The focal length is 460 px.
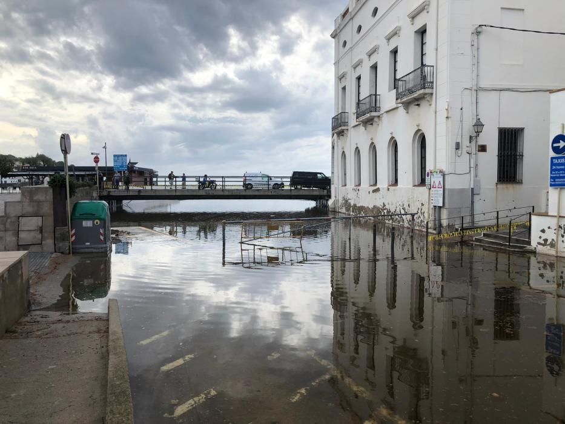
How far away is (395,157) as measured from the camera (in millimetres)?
24906

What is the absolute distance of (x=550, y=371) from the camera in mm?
4930

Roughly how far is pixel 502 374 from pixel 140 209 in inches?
1800

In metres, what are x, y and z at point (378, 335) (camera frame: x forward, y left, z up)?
(6.16, -1.28, -1.64)

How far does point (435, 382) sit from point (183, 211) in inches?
1477

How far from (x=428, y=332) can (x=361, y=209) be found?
23.1 m

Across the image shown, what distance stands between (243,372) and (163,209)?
42775 millimetres

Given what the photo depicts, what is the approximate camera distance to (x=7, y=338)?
5.96 meters

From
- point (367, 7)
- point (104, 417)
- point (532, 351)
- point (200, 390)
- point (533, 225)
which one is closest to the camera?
point (104, 417)

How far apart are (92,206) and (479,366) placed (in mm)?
11768

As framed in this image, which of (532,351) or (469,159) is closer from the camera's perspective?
(532,351)

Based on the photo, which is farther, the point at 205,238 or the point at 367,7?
the point at 367,7

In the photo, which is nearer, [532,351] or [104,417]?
[104,417]

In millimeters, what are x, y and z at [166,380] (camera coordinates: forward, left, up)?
(4766, 1192, -1728)

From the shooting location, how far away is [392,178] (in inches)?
991

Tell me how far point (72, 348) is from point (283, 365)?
257 cm

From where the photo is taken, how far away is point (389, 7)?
935 inches

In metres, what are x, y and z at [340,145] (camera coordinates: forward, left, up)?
(33.91, -4.24, 4.88)

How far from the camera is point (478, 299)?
8.00 metres

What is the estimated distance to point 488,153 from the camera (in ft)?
60.2

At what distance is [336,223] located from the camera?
84.3 feet

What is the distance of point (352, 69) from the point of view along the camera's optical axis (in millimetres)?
31047

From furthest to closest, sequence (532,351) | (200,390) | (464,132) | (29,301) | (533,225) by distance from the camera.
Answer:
1. (464,132)
2. (533,225)
3. (29,301)
4. (532,351)
5. (200,390)
